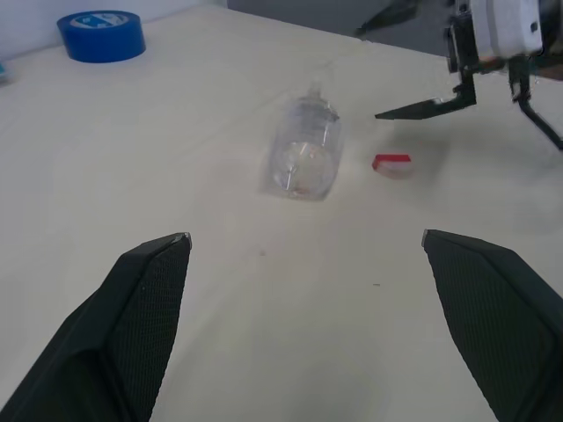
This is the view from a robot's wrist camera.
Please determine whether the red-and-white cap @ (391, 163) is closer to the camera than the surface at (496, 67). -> nope
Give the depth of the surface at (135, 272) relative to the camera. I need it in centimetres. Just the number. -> 7.1
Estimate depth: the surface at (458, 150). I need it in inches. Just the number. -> 13.9
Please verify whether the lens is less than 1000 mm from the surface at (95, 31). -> yep
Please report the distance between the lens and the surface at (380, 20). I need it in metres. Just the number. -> 0.281
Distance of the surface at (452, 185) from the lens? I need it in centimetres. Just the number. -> 31.6
